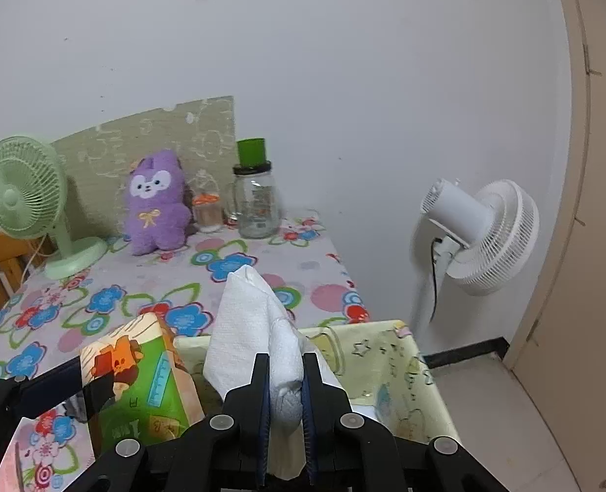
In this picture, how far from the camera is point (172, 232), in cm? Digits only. 56.2
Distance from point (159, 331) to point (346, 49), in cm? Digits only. 68.7
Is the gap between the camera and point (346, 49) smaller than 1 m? yes
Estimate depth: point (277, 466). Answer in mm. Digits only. 104
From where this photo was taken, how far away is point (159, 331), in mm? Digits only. 128
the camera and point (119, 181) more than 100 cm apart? no
